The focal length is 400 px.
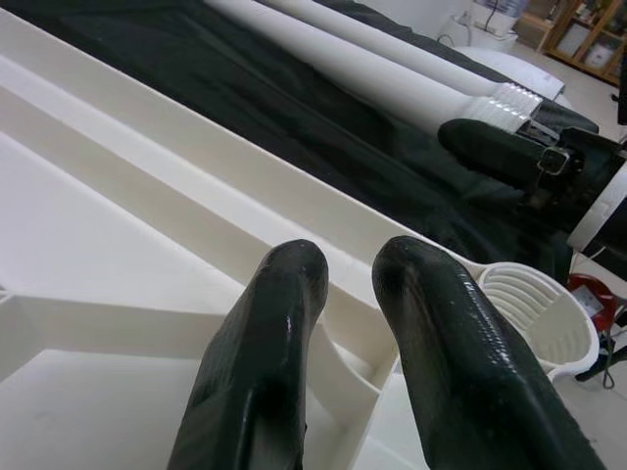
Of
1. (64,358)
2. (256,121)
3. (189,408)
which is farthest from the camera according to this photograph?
(256,121)

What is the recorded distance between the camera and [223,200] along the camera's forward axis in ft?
0.653

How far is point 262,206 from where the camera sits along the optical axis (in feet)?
0.666

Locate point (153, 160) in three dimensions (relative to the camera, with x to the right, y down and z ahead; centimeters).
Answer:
(-8.5, -3.8, 20.7)

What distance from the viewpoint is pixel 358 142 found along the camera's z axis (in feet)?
0.994

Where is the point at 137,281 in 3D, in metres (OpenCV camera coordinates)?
(-0.072, 0.019, 0.160)

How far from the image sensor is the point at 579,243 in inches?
9.23

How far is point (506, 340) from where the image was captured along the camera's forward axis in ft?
0.202

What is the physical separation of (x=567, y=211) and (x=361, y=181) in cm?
12.6

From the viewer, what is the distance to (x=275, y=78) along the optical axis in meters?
0.348

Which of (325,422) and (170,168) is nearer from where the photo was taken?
(325,422)

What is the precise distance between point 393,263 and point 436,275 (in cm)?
1.4

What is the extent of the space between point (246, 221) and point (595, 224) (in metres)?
0.192

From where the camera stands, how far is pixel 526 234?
0.266 metres

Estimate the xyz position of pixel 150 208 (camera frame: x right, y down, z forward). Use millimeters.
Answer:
(-78, -12, 185)

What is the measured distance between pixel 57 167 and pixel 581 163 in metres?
0.280

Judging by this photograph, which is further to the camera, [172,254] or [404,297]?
[172,254]

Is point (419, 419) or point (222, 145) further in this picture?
point (222, 145)

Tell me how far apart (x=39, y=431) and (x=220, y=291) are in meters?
0.074

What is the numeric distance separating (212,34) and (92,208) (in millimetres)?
270

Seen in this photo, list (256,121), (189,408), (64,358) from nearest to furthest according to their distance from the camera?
(189,408)
(64,358)
(256,121)

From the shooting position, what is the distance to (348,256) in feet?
0.636

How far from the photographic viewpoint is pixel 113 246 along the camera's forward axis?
0.559 feet
